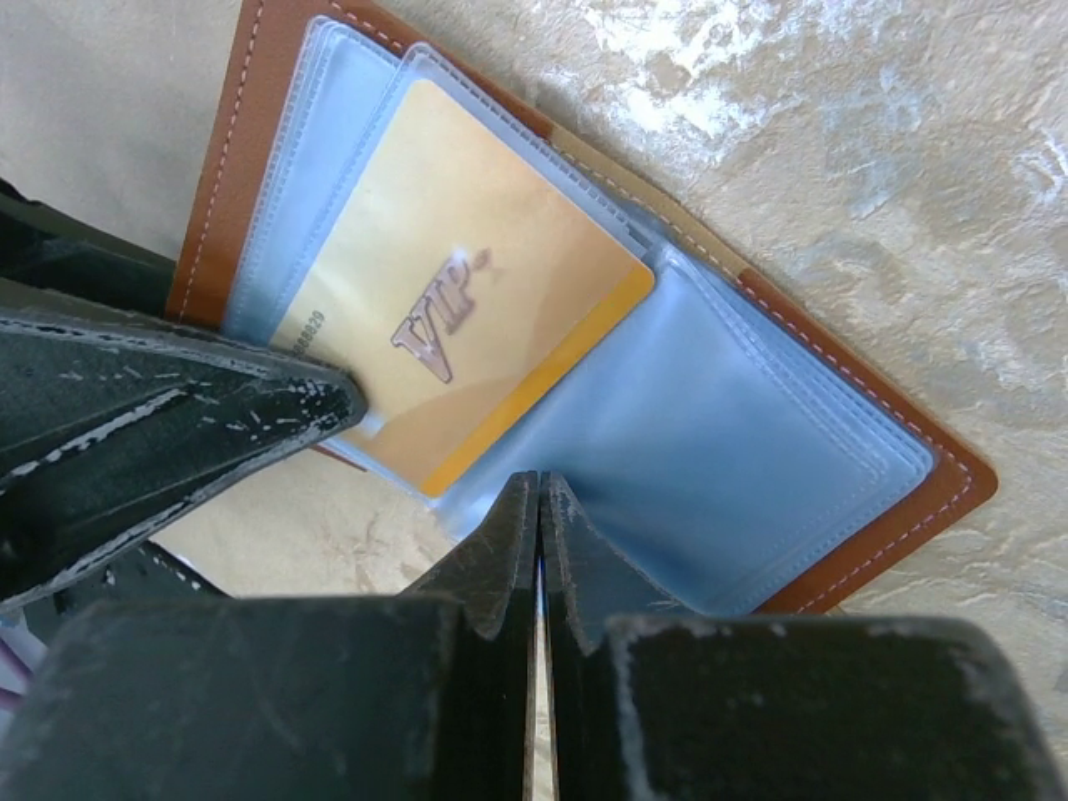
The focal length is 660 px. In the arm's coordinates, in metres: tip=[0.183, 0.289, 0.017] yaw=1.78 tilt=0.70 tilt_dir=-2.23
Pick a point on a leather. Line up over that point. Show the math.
Leather: at (962, 483)
Going straight down, the gripper lands at: (560, 473)
Error right in the image ≈ 0.080 m
Error up in the image ≈ 0.018 m
Image right, in the arm's axes = (cos(yaw), sin(yaw)) = (cos(1.78), sin(1.78)) = (-0.208, 0.978)
Image up, in the arm's axes = (-sin(yaw), cos(yaw)) = (-0.978, -0.208)
Move = error right · image right + error up · image up = 0.080 · (-0.208, 0.978) + 0.018 · (-0.978, -0.208) = (-0.034, 0.074) m
Goal = tip + move = (0.183, 0.289) + (-0.034, 0.074) = (0.149, 0.363) m
Length of the move = √((-0.034)² + 0.074²) = 0.081 m
Lined up before the move (within 0.02 m)? 0.081 ≥ 0.02, so no
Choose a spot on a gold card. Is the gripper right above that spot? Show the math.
Gold card: at (461, 284)
Going straight down, the gripper lands at: (560, 473)
Error right in the image ≈ -0.010 m
Error up in the image ≈ 0.047 m
Image right, in the arm's axes = (cos(yaw), sin(yaw)) = (cos(1.78), sin(1.78)) = (-0.208, 0.978)
Image up, in the arm's axes = (-sin(yaw), cos(yaw)) = (-0.978, -0.208)
Move = error right · image right + error up · image up = -0.010 · (-0.208, 0.978) + 0.047 · (-0.978, -0.208) = (-0.044, -0.020) m
Goal = tip + move = (0.183, 0.289) + (-0.044, -0.020) = (0.139, 0.269) m
Length of the move = √((-0.044)² + (-0.020)²) = 0.048 m
Lined up (within 0.02 m)? 0.048 ≥ 0.02, so no
